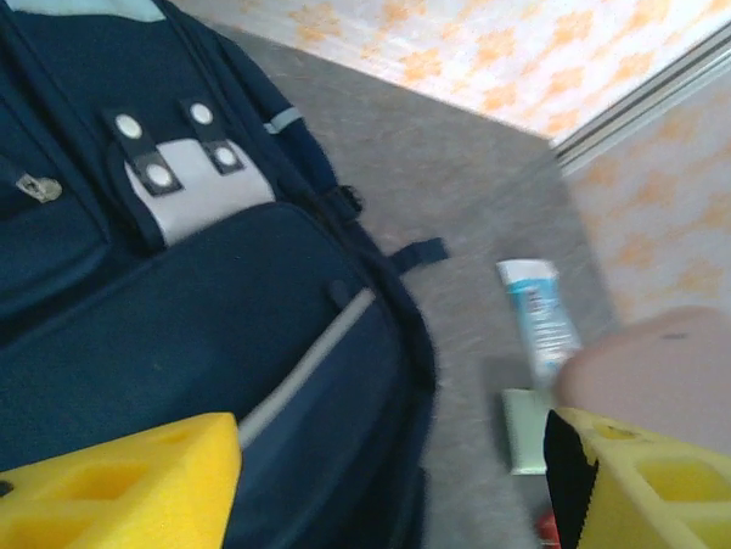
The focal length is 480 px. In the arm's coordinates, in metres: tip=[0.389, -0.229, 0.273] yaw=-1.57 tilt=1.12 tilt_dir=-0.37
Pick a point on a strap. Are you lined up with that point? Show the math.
Strap: at (420, 253)
Where the gripper would land if it went straight down: (160, 496)
Offset right in the image ≈ 0.208 m
Offset up in the image ≈ 0.233 m
Image right, in the arm's axes = (cos(yaw), sin(yaw)) = (cos(-1.57), sin(-1.57)) = (0.001, -1.000)
Image up, in the arm's axes = (-sin(yaw), cos(yaw)) = (1.000, 0.001)
Move = offset right × image right + offset up × image up = 0.208 × (0.001, -1.000) + 0.233 × (1.000, 0.001) = (0.233, -0.208) m
Goal = tip + move = (0.389, -0.229) + (0.233, -0.208) = (0.622, -0.437) m
Distance to move = √(0.233² + (-0.208)²) = 0.312 m
Lined up (within 0.02 m)? 0.312 ≥ 0.02, so no
